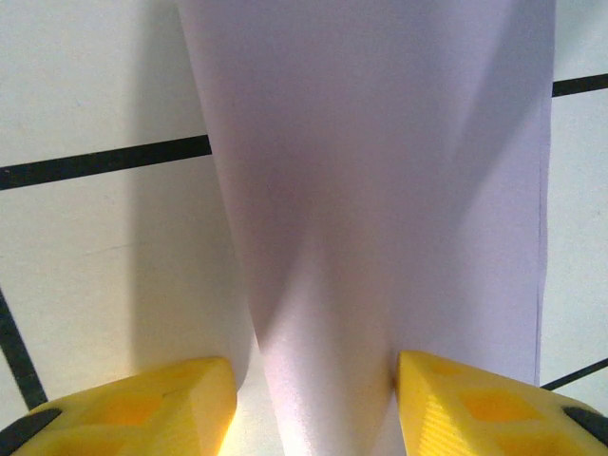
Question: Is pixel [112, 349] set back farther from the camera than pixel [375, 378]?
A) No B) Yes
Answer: A) No

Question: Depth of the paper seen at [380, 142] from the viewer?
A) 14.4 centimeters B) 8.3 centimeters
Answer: B) 8.3 centimeters

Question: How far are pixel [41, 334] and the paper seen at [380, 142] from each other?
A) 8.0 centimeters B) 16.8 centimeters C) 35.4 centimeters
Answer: A) 8.0 centimeters

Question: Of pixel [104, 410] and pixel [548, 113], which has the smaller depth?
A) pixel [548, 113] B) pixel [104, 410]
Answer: B) pixel [104, 410]

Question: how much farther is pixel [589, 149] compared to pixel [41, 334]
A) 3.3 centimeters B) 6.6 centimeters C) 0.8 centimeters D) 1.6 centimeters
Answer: A) 3.3 centimeters

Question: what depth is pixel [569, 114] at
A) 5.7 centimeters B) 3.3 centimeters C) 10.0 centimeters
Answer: C) 10.0 centimeters

